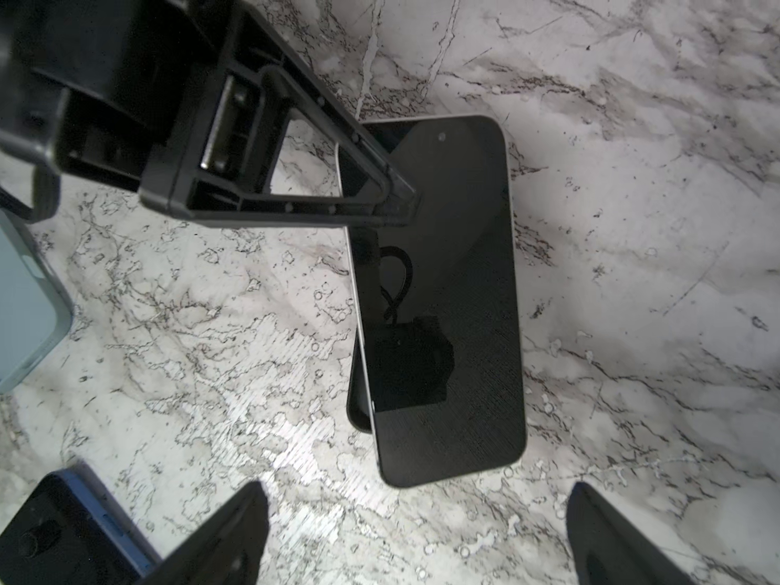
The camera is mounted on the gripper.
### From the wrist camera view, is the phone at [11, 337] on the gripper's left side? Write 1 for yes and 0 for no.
1

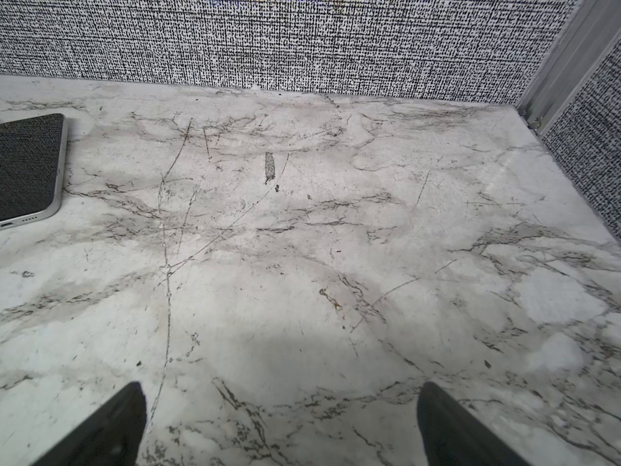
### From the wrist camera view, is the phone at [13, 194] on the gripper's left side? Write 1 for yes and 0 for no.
1

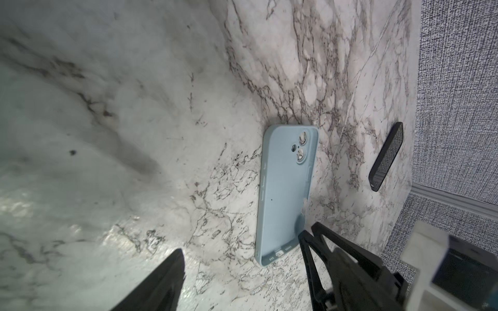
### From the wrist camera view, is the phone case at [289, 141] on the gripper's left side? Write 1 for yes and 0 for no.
0

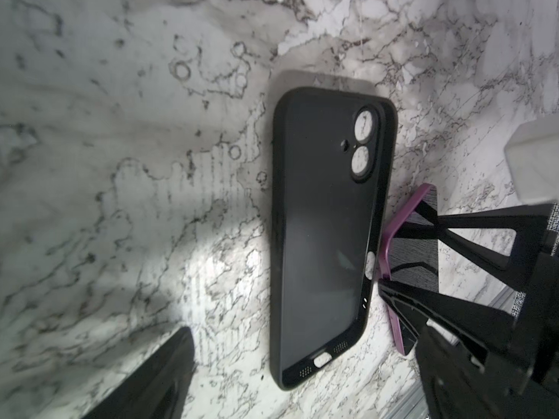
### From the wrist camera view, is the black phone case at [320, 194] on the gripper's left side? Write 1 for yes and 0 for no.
0

